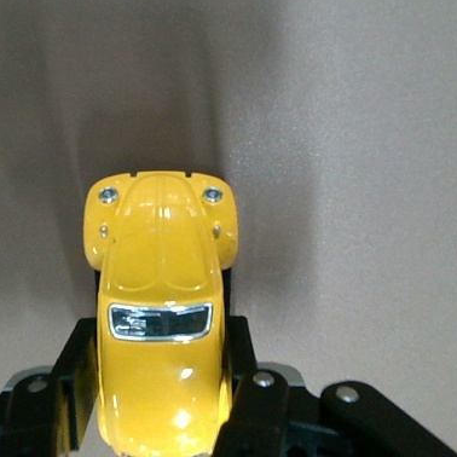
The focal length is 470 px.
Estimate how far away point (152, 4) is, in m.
0.14
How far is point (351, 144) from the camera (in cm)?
15.0
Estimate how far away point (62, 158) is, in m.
0.15
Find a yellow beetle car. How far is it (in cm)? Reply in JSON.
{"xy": [160, 227], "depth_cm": 13.0}
